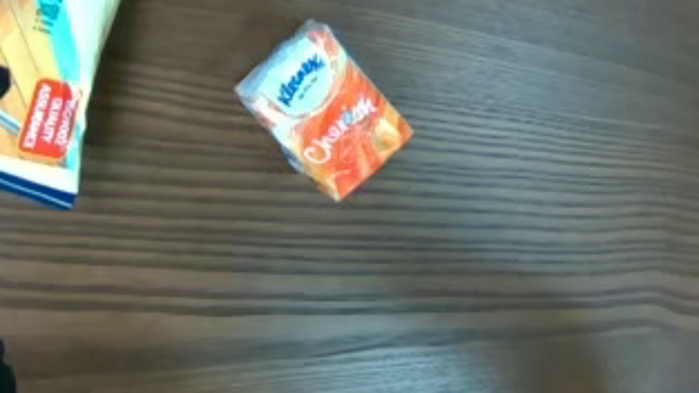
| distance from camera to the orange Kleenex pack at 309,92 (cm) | 33 |
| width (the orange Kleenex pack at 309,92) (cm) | 5 |
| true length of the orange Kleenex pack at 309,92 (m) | 0.07 |
